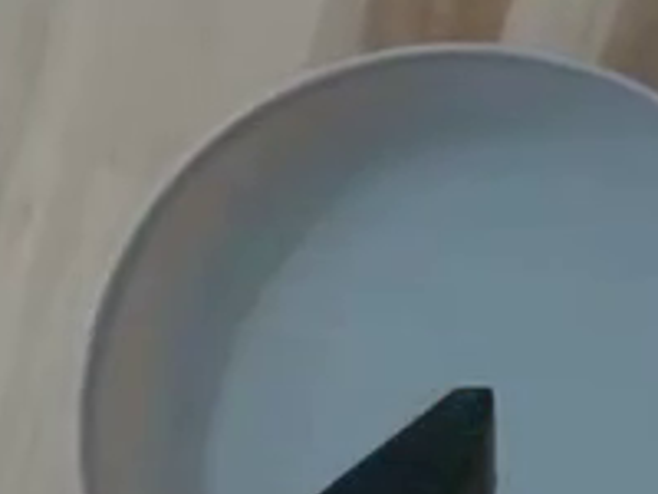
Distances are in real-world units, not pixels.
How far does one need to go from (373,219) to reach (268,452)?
0.07 meters

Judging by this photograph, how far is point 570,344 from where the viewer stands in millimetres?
258

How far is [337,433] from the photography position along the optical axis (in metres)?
0.27

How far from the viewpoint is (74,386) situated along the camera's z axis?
0.29m

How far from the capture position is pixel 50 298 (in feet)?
0.96

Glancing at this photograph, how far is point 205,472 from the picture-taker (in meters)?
0.28

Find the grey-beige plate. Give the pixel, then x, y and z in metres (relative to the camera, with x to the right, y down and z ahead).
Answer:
(475, 340), at (0.037, 0.023, 0.264)

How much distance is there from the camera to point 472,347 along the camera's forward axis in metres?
0.26

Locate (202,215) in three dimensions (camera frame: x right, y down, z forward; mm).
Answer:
(-29, -7, 267)

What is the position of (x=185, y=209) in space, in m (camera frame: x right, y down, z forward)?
(-0.032, -0.009, 0.265)

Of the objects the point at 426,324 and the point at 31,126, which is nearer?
the point at 426,324

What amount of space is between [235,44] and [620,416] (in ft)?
0.44

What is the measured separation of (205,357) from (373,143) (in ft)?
0.23

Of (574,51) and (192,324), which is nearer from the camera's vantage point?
(574,51)

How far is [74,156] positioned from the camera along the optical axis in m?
0.29

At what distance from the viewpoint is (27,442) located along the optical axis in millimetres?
296

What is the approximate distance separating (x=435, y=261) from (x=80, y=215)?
9.2 cm
